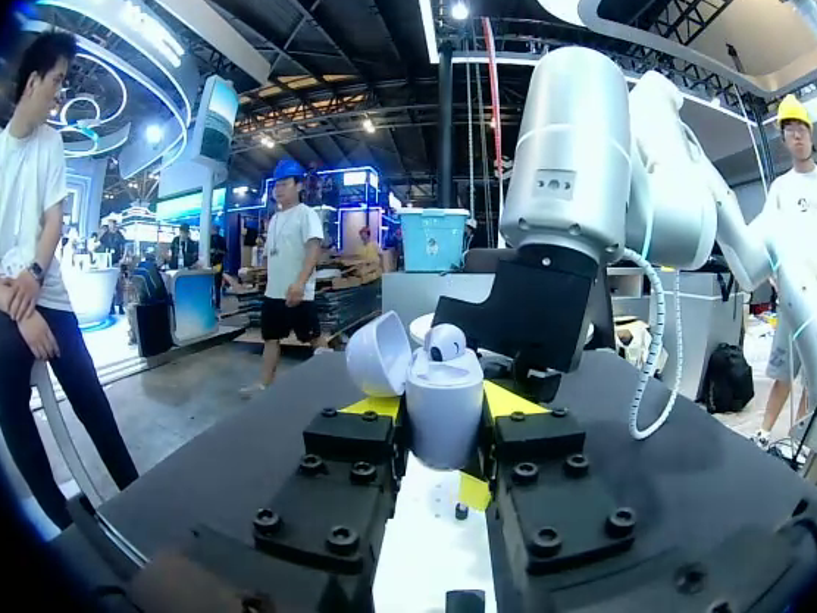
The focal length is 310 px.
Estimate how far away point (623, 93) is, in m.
0.199
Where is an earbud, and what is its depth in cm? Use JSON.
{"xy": [444, 340], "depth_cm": 10.2}
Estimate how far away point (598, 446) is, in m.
0.280
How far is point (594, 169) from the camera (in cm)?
17.6
